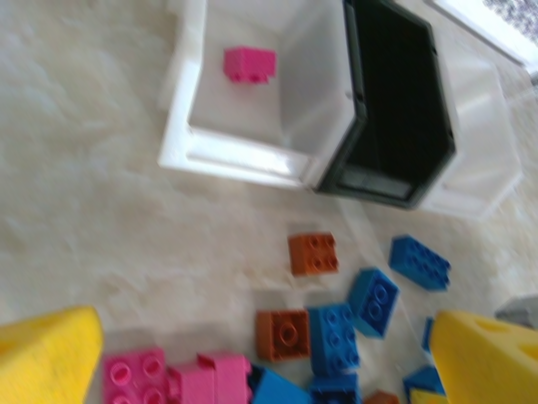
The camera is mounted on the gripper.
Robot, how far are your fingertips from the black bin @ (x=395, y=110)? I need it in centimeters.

31.2 cm.

